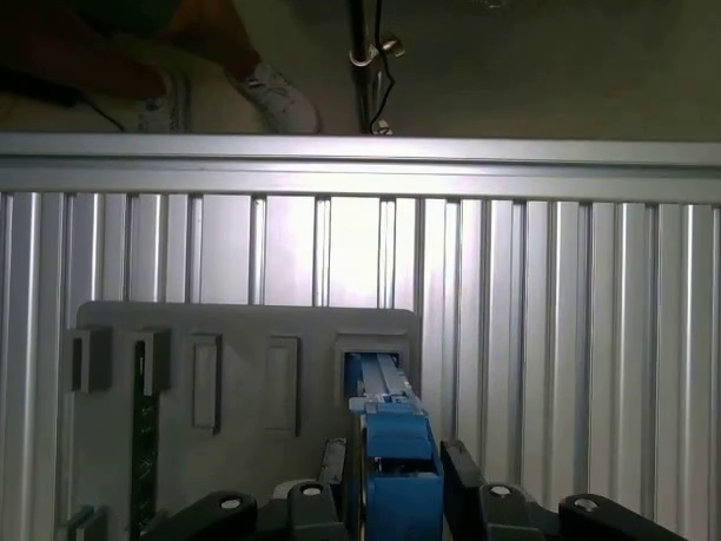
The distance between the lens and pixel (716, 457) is 0.27 m.
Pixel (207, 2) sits 0.67 m from the camera.
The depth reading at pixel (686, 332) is 0.28 m.
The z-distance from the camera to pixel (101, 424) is 0.27 m.
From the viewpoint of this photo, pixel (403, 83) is 1.09 m away.
